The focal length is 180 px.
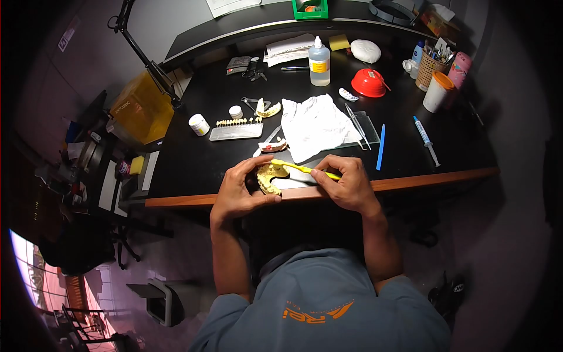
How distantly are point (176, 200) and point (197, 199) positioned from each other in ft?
0.213

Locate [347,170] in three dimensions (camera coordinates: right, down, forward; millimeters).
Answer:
(108, -19, 285)

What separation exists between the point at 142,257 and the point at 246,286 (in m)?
1.494

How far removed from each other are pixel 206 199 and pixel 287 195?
0.629ft

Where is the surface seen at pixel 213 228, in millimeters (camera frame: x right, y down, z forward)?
(-133, 91, 325)

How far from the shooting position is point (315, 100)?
448mm

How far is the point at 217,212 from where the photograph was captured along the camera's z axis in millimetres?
320

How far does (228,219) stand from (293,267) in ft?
0.706

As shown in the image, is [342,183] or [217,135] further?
[217,135]

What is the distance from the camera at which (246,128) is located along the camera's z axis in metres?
0.444

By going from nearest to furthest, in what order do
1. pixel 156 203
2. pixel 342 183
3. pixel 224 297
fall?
pixel 342 183 < pixel 224 297 < pixel 156 203

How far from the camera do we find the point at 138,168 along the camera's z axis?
0.749 metres

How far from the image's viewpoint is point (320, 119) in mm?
412

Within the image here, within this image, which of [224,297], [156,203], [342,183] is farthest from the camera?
[156,203]

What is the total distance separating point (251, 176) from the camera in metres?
0.388

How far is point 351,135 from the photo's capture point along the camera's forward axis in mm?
385

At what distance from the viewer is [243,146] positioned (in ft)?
1.402

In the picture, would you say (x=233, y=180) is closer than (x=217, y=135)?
Yes

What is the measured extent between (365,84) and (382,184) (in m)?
0.308

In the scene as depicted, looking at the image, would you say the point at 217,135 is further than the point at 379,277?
Yes

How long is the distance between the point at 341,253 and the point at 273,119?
0.404 meters

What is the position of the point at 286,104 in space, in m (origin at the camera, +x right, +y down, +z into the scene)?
(0.012, -0.192, 0.417)

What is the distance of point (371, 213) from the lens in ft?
0.935
